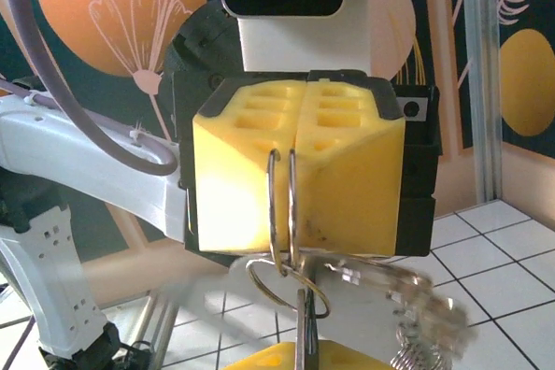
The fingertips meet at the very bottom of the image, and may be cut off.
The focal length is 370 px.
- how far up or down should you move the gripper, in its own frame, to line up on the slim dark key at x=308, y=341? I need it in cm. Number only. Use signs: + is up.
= 1.8
